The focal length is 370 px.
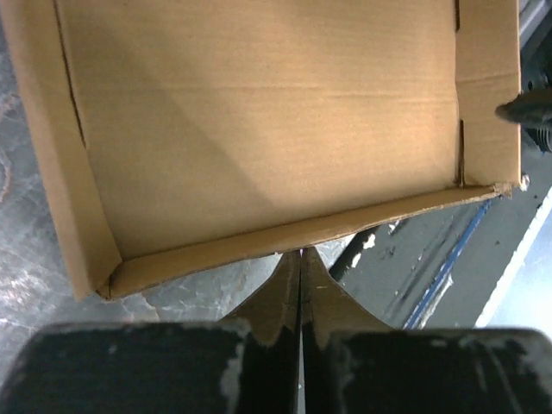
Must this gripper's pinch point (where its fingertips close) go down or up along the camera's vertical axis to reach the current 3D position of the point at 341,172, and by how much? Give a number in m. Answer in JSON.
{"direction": "up", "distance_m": 0.035}

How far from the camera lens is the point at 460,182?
8.24 inches

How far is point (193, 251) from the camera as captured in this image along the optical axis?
13.9 cm

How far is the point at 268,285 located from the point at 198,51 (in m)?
0.090

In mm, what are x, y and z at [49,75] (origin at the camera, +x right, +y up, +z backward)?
(-65, 38, -112)

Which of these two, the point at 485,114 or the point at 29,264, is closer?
the point at 29,264

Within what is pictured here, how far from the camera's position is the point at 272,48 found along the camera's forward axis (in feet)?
0.495

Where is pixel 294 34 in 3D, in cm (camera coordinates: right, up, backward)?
(0.8, 7.2, -15.5)

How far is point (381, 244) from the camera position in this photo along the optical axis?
194mm

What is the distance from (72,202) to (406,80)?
0.159 metres

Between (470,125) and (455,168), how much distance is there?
0.083 feet

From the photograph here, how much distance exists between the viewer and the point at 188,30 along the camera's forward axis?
0.446 ft

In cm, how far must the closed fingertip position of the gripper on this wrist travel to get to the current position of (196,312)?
4.7

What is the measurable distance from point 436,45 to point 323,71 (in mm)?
77

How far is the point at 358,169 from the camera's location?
177mm

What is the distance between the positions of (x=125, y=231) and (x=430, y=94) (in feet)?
0.539

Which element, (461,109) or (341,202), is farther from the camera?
(461,109)

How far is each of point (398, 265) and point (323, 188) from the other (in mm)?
69

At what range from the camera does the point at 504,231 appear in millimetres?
242

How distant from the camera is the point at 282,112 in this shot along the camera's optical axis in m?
0.156

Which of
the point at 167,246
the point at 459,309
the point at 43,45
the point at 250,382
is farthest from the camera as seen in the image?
the point at 459,309

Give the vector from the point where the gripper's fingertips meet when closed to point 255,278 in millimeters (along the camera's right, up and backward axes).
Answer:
(-19, -11, -12)

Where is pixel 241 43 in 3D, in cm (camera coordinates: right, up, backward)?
(-1.3, 6.3, -14.5)

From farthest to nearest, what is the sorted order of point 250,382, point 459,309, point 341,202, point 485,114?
1. point 459,309
2. point 485,114
3. point 341,202
4. point 250,382

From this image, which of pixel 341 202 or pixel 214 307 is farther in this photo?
pixel 341 202

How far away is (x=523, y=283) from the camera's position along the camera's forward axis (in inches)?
10.38

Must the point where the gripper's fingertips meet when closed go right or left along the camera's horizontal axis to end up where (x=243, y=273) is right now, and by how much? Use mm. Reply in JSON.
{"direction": "left", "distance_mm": 24}
